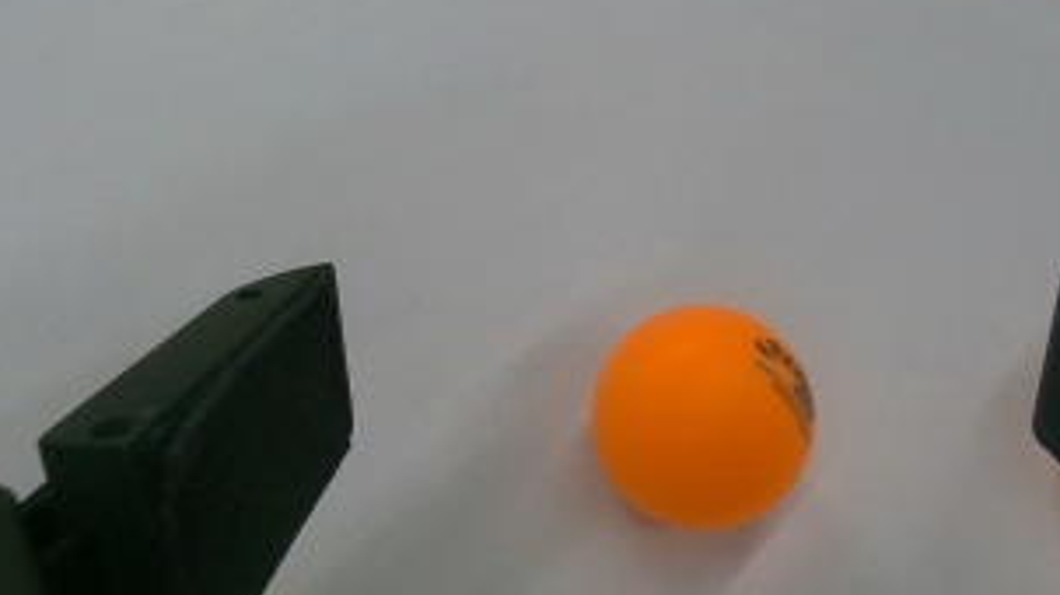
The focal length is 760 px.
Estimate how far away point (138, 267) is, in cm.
15.7
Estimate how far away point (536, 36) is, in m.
0.215
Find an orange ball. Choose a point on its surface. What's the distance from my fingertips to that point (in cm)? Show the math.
Where the fingertips would meet: pixel (679, 300), depth ≈ 11.2 cm
Orange ball: pixel (701, 407), depth ≈ 12.5 cm
Forward = object depth − fingertip depth = 12.5 − 11.2 = 1.3 cm
Right of the fingertips ≈ 0.5 cm
Down from the fingertips ≈ 1.8 cm
Straight-line distance = √(forward² + right² + down²) = √(1.3² + 0.5² + 1.8²) = 2.3 cm
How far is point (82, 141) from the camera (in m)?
0.171
